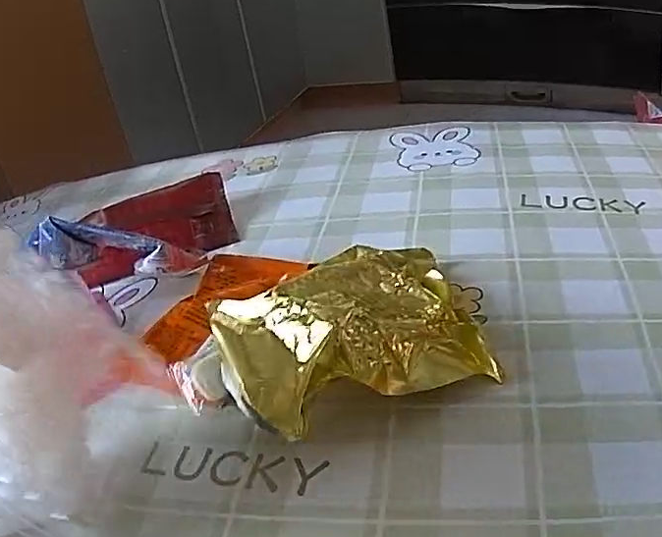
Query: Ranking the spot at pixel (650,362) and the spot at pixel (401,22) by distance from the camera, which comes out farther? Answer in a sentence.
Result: The farther one is the spot at pixel (401,22).
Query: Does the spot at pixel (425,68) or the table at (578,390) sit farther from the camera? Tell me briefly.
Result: Probably the spot at pixel (425,68).
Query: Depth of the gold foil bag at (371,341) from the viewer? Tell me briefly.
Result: Depth: 278 millimetres.
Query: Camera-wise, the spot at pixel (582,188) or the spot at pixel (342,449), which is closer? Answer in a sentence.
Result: The spot at pixel (342,449) is in front.
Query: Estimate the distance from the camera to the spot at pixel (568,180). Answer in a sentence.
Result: It's about 446 millimetres away.
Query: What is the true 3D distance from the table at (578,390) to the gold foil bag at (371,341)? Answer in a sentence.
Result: I'd say 102 millimetres.
